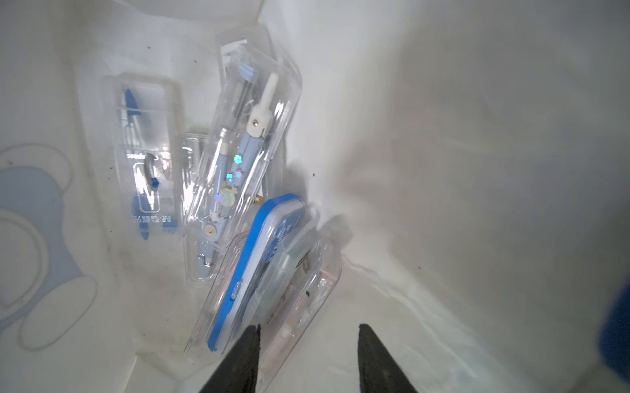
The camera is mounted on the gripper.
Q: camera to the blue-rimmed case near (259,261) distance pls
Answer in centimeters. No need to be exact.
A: It's 15 centimeters away.
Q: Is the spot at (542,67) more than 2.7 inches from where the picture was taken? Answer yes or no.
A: Yes.
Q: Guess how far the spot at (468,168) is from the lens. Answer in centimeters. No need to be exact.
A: About 11 centimeters from the camera.
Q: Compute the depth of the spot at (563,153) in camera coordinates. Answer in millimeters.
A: Looks like 86 millimeters.
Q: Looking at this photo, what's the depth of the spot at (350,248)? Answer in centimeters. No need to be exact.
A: About 16 centimeters.
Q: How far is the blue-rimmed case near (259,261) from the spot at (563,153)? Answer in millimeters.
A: Just about 156 millimeters.
